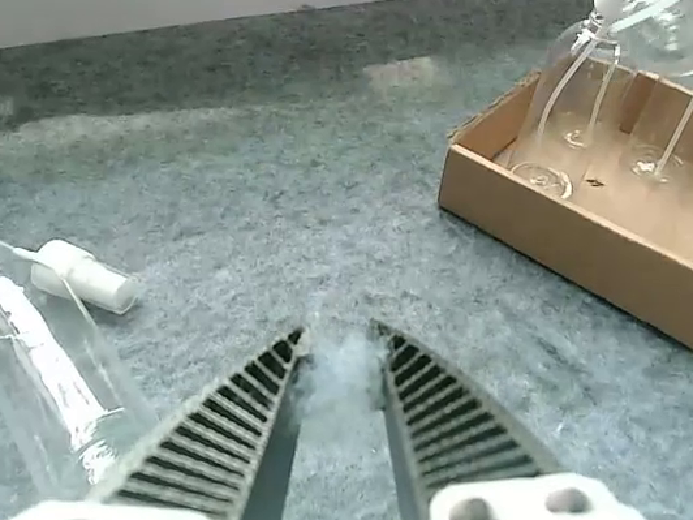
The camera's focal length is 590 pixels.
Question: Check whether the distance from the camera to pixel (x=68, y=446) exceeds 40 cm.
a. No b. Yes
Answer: a

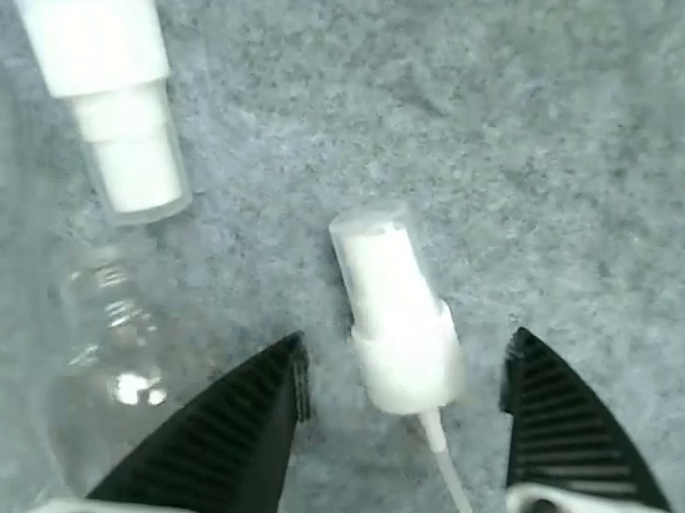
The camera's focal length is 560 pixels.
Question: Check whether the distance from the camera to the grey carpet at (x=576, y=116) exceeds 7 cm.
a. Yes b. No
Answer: a

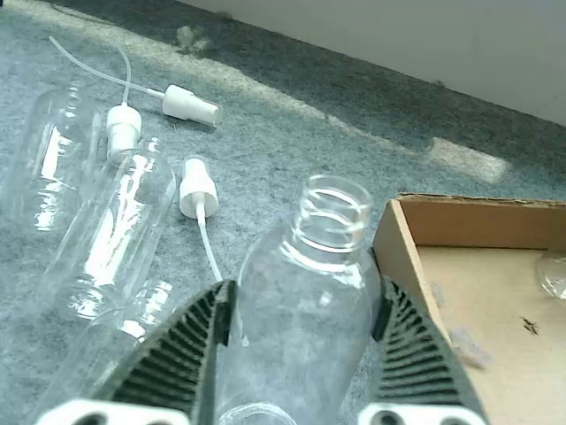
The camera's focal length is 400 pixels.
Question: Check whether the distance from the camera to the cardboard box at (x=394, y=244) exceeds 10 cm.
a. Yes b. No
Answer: a

